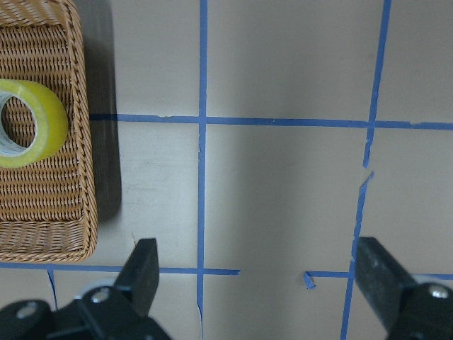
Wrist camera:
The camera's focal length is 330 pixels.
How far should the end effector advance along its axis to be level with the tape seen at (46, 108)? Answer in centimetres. 26.0 centimetres
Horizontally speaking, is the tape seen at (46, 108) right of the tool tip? no
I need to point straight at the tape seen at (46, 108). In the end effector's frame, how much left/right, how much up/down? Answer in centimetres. left 24.6 centimetres, then up 6.0 centimetres
